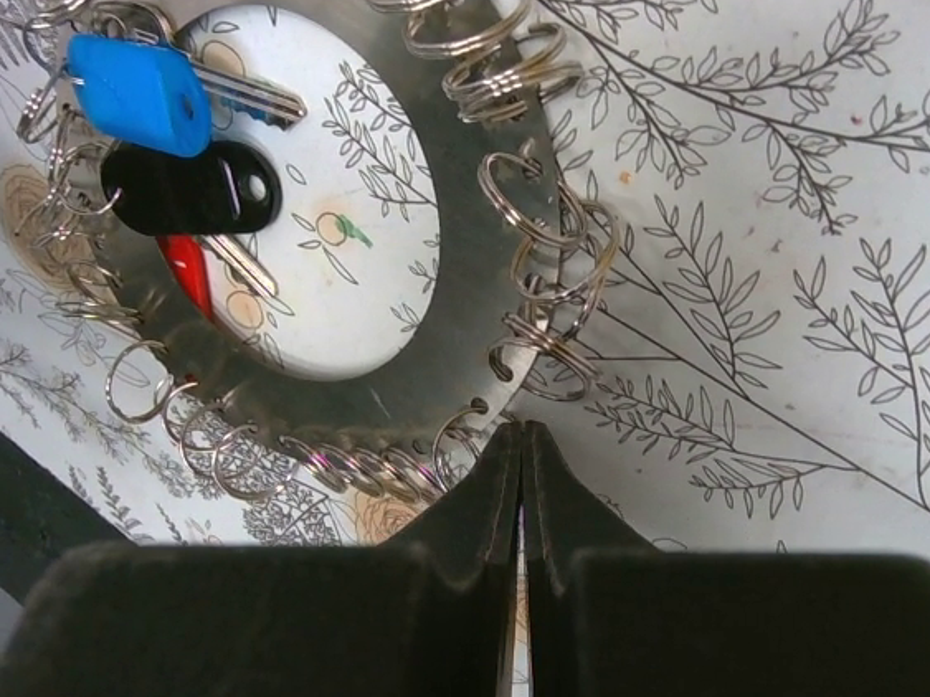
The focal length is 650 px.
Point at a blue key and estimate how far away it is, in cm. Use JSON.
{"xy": [141, 93], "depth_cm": 13.6}
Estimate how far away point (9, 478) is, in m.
0.276
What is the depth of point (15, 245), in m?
0.206
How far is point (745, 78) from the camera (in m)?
0.105
